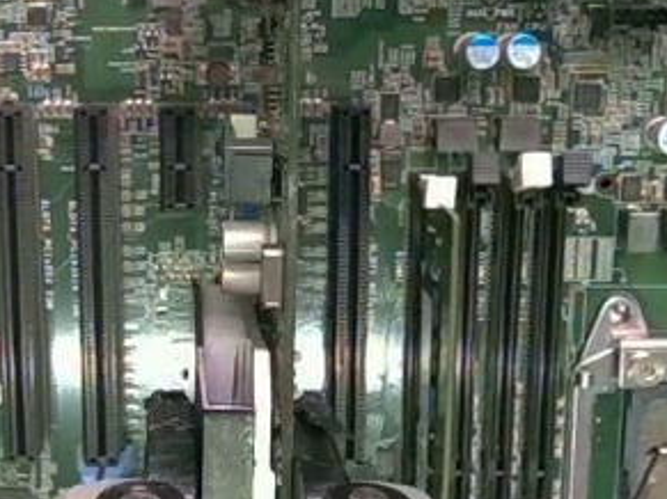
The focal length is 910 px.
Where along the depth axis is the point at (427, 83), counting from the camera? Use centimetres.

That's 22.0 cm.

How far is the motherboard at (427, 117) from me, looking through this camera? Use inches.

8.7 in or so.

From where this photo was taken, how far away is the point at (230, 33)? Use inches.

8.4 in or so.

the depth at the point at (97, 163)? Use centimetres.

21.4 cm, roughly.

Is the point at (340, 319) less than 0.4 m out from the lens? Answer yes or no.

Yes.

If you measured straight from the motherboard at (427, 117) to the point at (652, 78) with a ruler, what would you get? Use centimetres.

That's roughly 5.4 cm.

